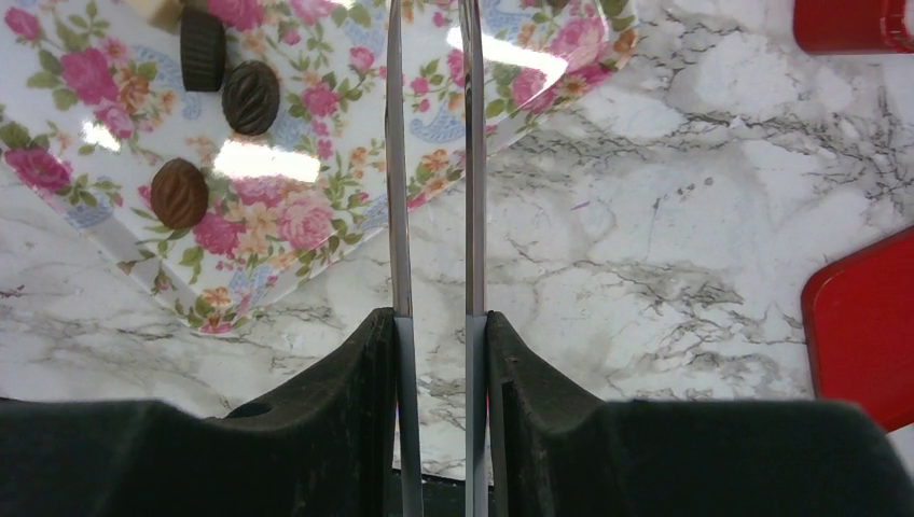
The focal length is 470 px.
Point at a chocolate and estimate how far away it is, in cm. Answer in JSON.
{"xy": [252, 83], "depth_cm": 21.9}
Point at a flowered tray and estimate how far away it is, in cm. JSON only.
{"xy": [102, 117], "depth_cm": 22.9}
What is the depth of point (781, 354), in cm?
36.0
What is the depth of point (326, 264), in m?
0.262
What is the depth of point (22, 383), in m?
0.282
